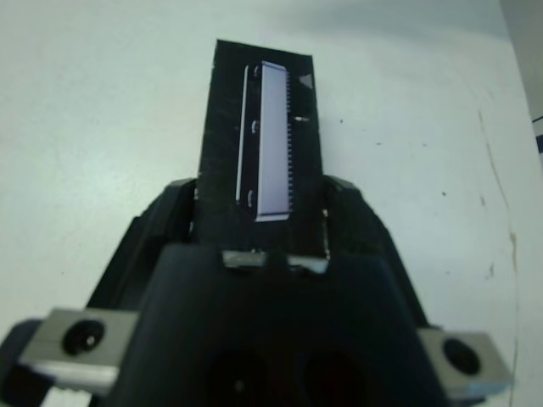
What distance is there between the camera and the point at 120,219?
0.539 feet

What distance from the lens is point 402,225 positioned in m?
0.18

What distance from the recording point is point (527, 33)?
0.23 meters

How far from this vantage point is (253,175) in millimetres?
104

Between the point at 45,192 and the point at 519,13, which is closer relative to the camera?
the point at 45,192

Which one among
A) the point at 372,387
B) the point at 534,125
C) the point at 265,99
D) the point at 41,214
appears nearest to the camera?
the point at 372,387

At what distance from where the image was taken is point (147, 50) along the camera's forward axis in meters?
0.20

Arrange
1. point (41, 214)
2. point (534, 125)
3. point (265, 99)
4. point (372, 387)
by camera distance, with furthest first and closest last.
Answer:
1. point (534, 125)
2. point (41, 214)
3. point (265, 99)
4. point (372, 387)

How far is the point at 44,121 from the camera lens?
0.581 ft

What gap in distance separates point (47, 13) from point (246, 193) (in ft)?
0.83

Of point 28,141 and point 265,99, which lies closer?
point 265,99

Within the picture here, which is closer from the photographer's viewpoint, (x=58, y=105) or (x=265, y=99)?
(x=265, y=99)

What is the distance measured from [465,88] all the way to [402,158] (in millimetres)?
101

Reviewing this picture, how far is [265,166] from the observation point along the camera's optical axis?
0.11 metres

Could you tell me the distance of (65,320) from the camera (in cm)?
5.1

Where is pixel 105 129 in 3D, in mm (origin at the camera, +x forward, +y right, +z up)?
(180, -109, 54)

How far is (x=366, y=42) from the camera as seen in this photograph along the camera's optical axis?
0.731ft

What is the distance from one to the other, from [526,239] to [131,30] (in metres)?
0.35

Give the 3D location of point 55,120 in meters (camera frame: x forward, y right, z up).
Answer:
(0.178, -0.144, 0.060)

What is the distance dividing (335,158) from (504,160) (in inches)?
5.71

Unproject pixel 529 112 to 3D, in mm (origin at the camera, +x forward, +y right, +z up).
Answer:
(219, 249, 85)

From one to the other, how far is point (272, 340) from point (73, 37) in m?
0.27

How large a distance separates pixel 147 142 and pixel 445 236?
22.6cm
